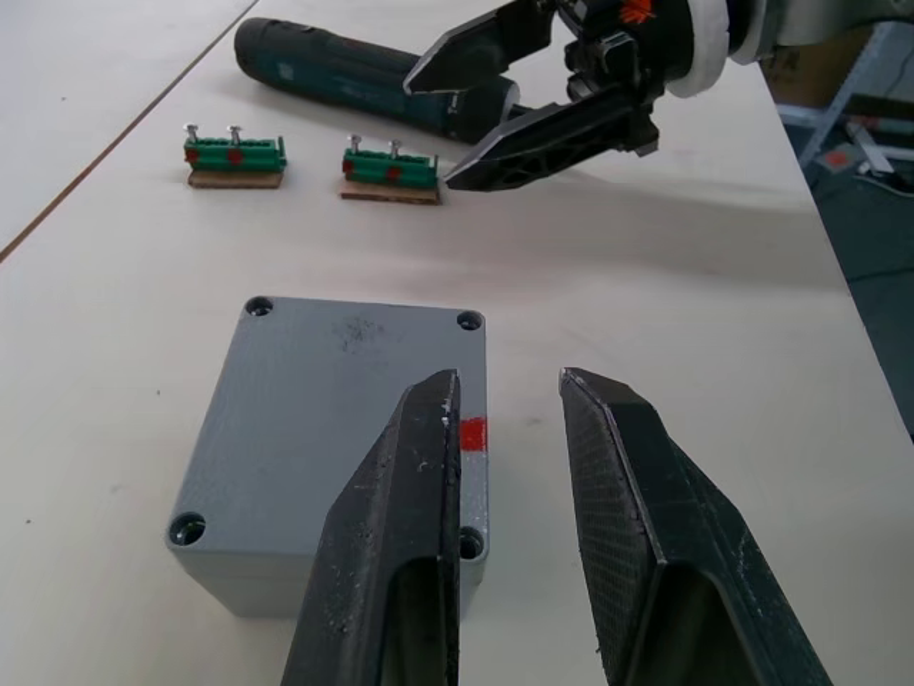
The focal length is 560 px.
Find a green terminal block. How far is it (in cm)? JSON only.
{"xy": [397, 170], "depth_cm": 27.7}
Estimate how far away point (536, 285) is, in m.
0.25
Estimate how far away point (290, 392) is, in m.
0.14
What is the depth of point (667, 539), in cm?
6.0
